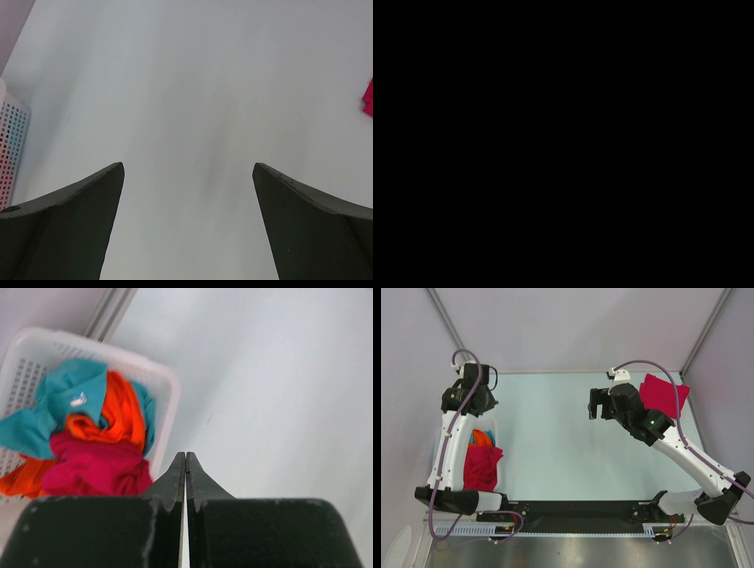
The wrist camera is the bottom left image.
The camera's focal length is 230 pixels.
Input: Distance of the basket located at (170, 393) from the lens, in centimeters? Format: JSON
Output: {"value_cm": 34.6}
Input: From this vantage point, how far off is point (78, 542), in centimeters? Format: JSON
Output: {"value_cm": 3.1}
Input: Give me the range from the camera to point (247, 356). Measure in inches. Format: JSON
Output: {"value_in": 17.6}
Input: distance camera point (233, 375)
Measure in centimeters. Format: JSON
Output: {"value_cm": 44.8}
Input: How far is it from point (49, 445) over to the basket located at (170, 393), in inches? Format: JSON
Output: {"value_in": 8.1}
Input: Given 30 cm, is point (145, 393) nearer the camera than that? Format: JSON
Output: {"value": false}
